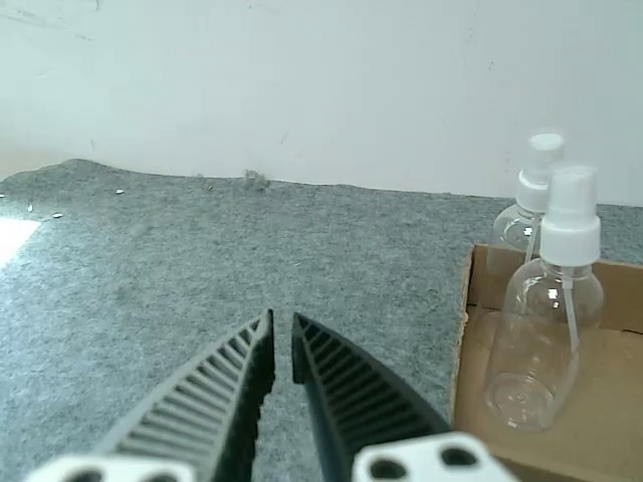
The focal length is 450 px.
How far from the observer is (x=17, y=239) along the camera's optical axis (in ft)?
1.48

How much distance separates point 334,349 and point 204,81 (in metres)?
0.49

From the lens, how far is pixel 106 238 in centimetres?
44.9

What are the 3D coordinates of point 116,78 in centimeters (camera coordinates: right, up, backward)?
(-25.0, 20.3, -55.9)

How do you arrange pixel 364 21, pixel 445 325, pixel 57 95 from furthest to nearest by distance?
pixel 57 95 → pixel 364 21 → pixel 445 325

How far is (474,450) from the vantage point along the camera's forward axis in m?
0.07

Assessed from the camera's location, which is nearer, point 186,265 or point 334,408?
point 334,408

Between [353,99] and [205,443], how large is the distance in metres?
0.47

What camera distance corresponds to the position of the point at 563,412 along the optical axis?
0.991 ft

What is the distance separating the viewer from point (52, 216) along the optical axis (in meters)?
0.49

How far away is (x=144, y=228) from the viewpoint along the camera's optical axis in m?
0.46

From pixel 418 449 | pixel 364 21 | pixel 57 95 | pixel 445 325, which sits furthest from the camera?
pixel 57 95

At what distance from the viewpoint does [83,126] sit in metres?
0.61

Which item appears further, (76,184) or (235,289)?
(76,184)

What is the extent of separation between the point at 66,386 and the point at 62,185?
0.33 m

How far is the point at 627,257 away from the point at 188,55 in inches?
19.44

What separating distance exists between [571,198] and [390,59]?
300mm

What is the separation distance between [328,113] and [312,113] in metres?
0.02

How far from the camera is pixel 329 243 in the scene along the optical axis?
1.436 feet

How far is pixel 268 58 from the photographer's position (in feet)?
1.62

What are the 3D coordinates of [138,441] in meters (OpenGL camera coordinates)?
(-0.032, -0.035, -0.081)

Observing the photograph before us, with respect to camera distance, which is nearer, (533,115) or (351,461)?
(351,461)

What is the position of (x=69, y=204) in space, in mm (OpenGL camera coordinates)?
(-279, 44, -508)
